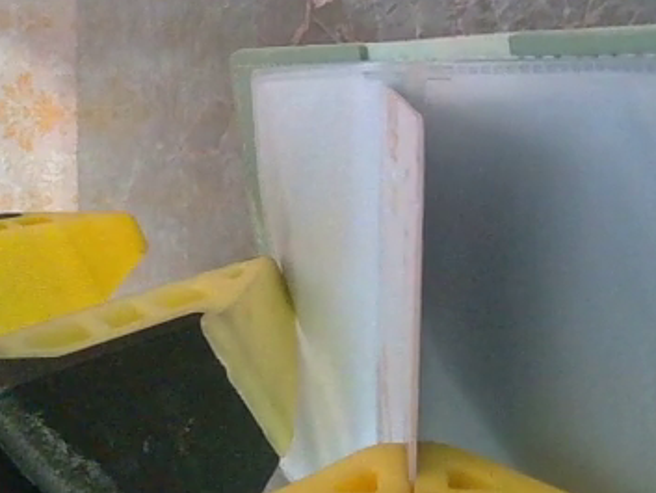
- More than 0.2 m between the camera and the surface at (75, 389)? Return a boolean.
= False
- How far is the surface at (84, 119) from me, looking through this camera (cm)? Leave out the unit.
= 52.8
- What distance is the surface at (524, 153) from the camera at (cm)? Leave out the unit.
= 9.0
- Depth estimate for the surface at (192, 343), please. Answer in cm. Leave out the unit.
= 13.1
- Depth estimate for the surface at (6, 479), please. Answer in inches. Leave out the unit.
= 4.8
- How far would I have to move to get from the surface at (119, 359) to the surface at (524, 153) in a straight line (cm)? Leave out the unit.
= 7.4
